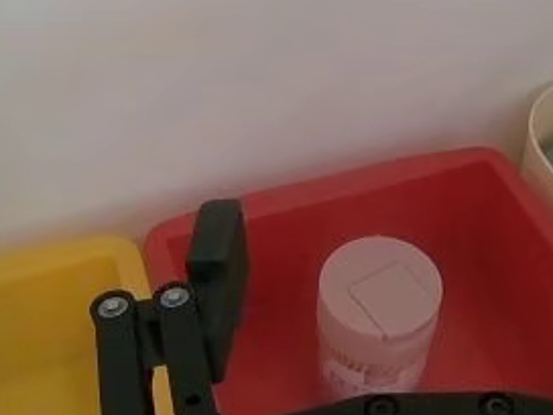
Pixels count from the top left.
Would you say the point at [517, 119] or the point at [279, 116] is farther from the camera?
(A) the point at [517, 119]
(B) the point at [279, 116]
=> (A) the point at [517, 119]
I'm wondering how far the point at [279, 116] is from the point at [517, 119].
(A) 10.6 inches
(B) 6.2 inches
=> (B) 6.2 inches
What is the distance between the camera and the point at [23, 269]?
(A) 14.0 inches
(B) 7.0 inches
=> (A) 14.0 inches
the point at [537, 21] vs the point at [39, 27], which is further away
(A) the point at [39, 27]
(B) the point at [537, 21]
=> (B) the point at [537, 21]
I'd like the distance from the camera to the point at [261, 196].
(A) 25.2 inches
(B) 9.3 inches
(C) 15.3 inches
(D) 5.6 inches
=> (C) 15.3 inches
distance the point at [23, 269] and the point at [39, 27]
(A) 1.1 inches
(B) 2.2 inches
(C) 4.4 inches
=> (C) 4.4 inches
